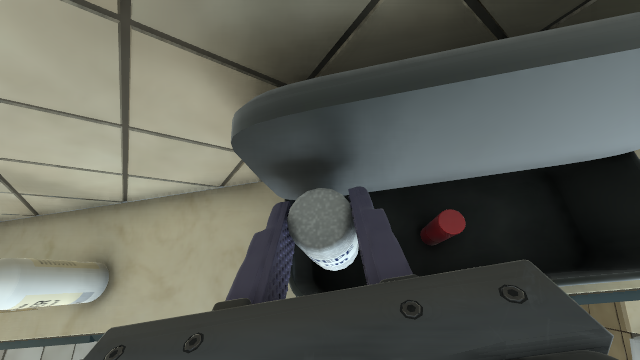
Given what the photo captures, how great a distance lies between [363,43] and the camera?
148mm

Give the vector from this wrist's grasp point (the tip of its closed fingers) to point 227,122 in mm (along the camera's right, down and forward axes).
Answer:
(-78, -65, 54)

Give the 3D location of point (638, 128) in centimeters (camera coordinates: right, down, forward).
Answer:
(19.1, -3.1, 14.9)

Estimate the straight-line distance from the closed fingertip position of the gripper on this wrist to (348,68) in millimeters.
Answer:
94

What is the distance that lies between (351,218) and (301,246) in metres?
0.03

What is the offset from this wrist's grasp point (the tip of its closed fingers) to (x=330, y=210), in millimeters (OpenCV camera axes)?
(4, -2, -21)

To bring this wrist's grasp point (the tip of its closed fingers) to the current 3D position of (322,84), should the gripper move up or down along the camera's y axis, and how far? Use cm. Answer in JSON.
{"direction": "up", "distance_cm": 6.1}

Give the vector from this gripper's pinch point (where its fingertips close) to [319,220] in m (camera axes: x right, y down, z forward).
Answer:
(-0.001, 0.003, -0.023)

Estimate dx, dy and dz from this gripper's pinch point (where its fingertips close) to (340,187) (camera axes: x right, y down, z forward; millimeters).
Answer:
(15, -12, 42)

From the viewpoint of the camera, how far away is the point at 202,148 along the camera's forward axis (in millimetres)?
239

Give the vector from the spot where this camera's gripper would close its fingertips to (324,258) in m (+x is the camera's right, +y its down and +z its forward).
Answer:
(0.001, 0.025, -0.017)

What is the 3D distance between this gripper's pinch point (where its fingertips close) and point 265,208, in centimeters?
17.3

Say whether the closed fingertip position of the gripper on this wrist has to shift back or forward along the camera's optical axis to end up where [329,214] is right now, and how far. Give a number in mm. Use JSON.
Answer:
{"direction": "back", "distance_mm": 22}

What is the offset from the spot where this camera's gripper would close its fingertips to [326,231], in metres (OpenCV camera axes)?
(0.002, 0.008, -0.026)

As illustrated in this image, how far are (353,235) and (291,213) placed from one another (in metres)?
0.04

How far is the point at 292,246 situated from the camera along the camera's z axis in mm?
135

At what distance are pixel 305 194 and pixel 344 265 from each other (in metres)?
0.06

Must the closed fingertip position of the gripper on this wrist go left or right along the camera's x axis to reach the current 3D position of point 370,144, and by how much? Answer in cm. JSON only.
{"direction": "right", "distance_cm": 2.7}

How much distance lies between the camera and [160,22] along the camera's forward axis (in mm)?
126

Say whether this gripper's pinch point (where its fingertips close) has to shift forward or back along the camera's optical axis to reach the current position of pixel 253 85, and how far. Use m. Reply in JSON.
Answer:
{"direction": "forward", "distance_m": 0.019}
